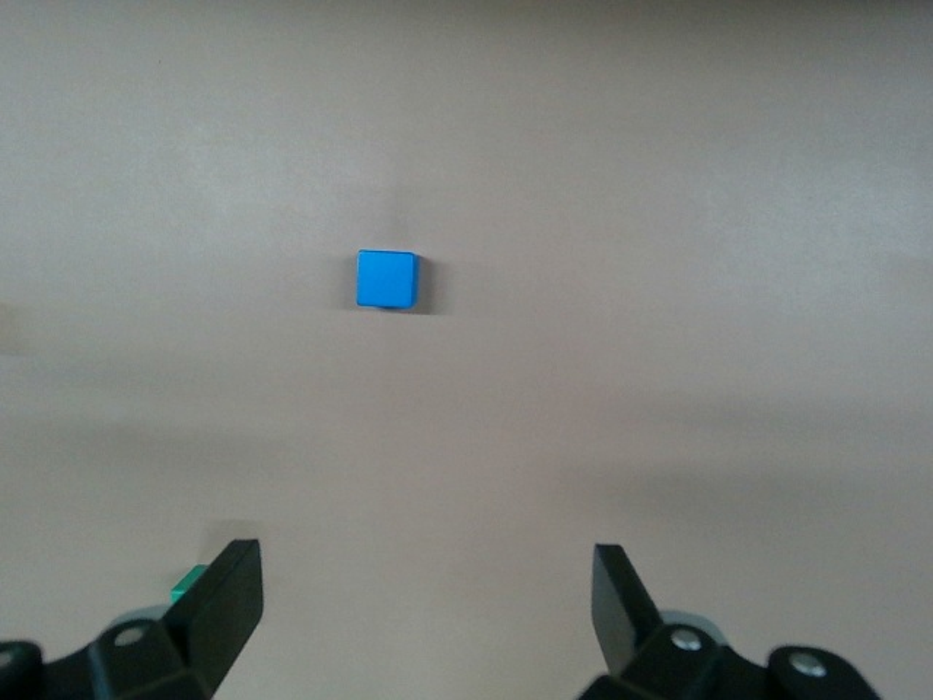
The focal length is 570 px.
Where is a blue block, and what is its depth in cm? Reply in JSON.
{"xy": [387, 273], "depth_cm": 49.2}
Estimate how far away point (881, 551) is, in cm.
55.9
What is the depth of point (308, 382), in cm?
56.3
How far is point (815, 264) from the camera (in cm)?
52.4
